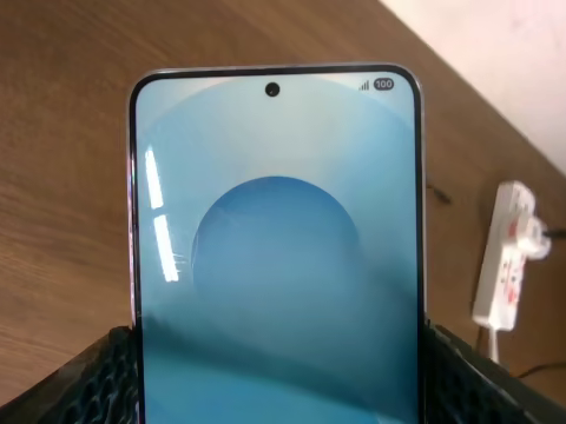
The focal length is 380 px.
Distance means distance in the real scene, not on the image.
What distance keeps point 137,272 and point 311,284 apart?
1.66 inches

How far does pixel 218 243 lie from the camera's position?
9.2 cm

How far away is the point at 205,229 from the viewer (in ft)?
0.303

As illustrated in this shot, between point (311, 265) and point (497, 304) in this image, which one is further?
point (497, 304)

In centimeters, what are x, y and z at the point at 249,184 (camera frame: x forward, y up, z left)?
(9.2, 0.7, 0.8)

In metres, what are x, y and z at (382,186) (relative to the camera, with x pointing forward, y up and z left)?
(0.091, 0.006, -0.024)

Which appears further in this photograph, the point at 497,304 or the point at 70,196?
the point at 497,304

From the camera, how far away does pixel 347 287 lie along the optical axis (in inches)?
3.61

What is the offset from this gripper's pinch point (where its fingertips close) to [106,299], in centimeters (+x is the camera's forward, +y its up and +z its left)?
(20.0, -3.4, 13.6)

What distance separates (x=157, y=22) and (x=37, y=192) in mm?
177

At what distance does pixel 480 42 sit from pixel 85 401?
1.833 ft

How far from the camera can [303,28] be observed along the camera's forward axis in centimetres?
41.3

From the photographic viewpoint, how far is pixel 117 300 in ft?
0.981

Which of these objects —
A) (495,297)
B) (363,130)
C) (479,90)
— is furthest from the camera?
(479,90)

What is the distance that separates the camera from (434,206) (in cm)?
48.6

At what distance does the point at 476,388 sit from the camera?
6.7cm

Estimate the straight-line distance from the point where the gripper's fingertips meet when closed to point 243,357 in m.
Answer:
0.009

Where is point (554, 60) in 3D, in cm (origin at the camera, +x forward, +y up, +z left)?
(46.6, 18.7, -33.5)

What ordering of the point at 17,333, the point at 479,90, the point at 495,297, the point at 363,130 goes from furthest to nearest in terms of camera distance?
the point at 479,90 → the point at 495,297 → the point at 17,333 → the point at 363,130

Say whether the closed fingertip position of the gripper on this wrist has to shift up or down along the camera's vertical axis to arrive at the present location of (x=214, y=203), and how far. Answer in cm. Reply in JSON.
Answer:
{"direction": "up", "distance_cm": 3.6}

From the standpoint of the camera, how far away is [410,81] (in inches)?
3.56

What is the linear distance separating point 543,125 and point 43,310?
0.668 meters

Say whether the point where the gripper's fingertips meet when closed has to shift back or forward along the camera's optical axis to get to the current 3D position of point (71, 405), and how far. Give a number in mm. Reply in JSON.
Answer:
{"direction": "back", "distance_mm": 32}

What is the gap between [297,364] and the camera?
0.302 ft

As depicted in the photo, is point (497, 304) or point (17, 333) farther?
point (497, 304)

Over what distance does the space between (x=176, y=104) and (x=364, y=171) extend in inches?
1.88

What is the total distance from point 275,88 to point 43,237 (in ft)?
0.855
